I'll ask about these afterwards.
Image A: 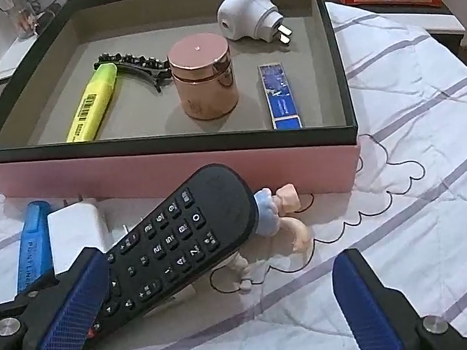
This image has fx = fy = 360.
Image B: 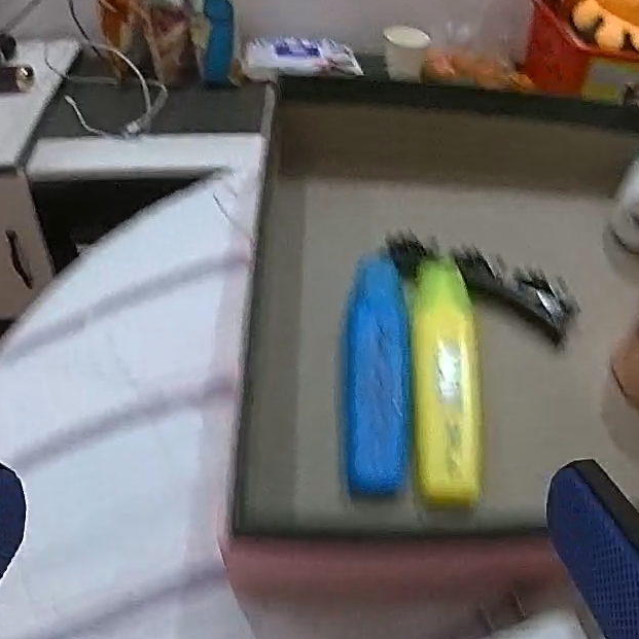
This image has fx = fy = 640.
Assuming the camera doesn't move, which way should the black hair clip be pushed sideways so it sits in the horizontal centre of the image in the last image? Left.
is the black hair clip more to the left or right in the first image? Left.
